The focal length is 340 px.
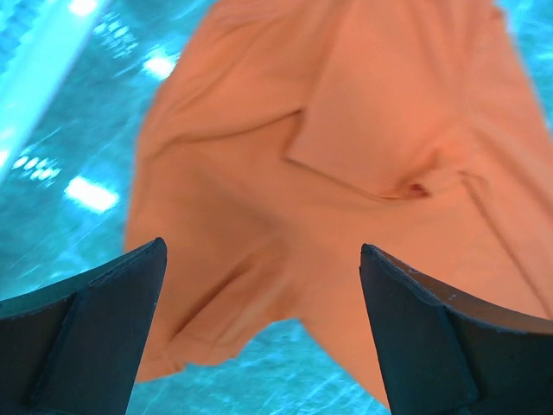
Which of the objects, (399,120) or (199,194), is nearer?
(199,194)

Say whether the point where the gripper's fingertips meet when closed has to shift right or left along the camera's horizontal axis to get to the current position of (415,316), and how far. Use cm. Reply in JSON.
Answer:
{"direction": "right", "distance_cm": 4.3}

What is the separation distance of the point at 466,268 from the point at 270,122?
10.68 inches

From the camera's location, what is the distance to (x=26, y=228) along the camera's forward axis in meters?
0.229

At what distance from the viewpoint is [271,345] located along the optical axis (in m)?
0.315

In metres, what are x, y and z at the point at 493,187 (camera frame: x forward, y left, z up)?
(0.354, -0.231, 0.024)

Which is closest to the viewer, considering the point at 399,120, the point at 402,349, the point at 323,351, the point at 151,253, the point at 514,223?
the point at 402,349

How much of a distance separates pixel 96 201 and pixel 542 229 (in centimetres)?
46.9

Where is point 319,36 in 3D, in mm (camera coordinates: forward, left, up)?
(259, -34, 133)

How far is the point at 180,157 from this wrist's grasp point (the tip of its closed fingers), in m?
0.130

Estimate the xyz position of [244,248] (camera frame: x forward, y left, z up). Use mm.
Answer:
(282, 26, -32)

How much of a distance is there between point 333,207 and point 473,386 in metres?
0.237

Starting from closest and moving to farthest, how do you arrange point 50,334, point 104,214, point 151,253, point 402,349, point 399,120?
point 50,334 < point 402,349 < point 151,253 < point 104,214 < point 399,120

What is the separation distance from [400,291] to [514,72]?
33.8 cm

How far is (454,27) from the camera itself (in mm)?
293

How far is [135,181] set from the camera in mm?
242

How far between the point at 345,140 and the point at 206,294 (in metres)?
0.172

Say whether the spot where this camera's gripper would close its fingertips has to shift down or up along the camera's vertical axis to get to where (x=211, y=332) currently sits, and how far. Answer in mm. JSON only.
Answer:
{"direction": "down", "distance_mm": 77}

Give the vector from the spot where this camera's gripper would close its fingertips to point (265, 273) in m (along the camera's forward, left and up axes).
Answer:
(0.144, 0.002, -0.038)

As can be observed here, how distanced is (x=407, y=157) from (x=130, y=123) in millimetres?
236

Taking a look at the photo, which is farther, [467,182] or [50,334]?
[467,182]

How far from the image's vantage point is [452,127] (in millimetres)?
318

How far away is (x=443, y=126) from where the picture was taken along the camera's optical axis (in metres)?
0.315

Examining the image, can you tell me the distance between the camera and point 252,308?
0.966ft

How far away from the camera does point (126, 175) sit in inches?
9.45

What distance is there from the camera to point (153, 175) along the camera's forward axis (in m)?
0.246

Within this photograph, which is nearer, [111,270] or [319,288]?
[111,270]
